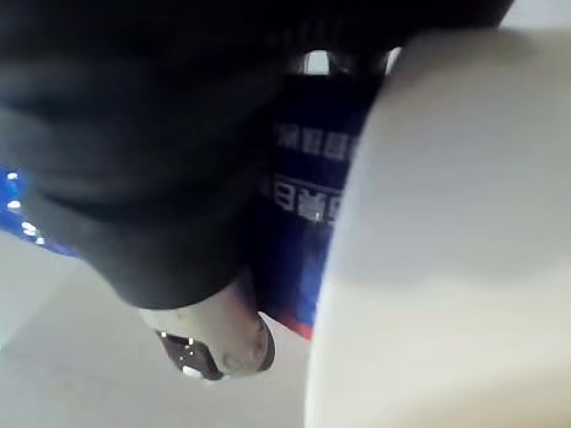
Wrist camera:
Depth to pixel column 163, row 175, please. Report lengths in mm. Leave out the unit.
61
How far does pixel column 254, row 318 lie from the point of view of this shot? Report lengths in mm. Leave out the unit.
100
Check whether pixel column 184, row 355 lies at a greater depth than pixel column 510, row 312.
Yes.
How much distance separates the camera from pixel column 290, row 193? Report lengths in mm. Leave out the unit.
85
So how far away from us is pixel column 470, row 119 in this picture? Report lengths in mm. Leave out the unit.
62
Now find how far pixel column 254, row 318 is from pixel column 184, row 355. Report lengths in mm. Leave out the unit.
22
